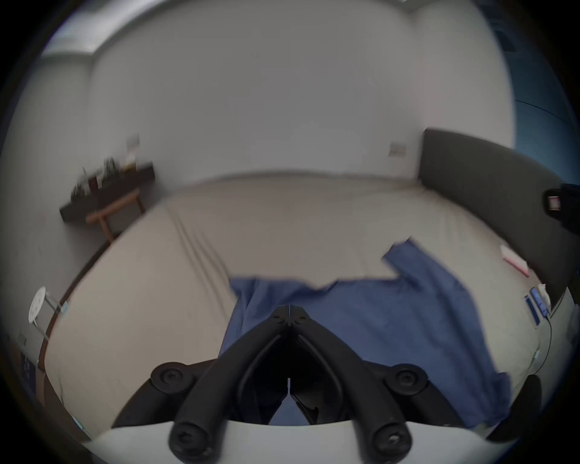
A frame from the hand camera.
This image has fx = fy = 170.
[request] How far is pixel (x=257, y=123) from me, looking through this camera?
[reply] Estimated at 100.7 cm.
[request] In this picture, how far from the camera is pixel (x=256, y=172)?
[reply] Approximately 120.3 cm.
[request] Which of the two, pixel (x=291, y=203) or pixel (x=278, y=259), is further from the camera?
[reply] pixel (x=291, y=203)
[request] How far back from the lens is pixel (x=362, y=141)?
[reply] I'd estimate 110.3 cm.
[request] Are the camera and pixel (x=300, y=98) separated by more than 200 cm?
[reply] No
